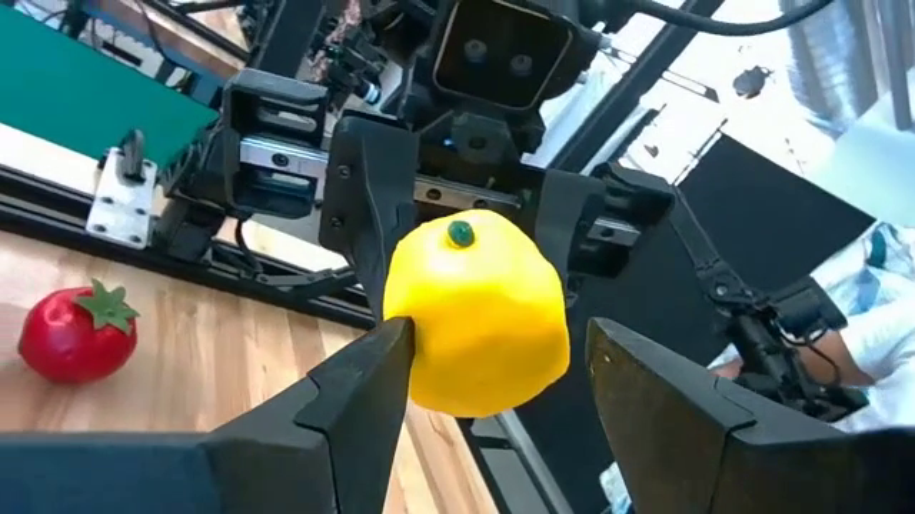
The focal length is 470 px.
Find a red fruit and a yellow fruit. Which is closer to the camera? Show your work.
Red fruit: at (77, 341), depth: about 31.6 cm
Yellow fruit: at (475, 284), depth: about 10.5 cm
Compare the depths: 10.5 < 31.6
Closer to the camera: yellow fruit
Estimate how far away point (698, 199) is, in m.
2.056
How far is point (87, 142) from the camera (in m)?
1.205
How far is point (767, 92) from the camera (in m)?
3.290
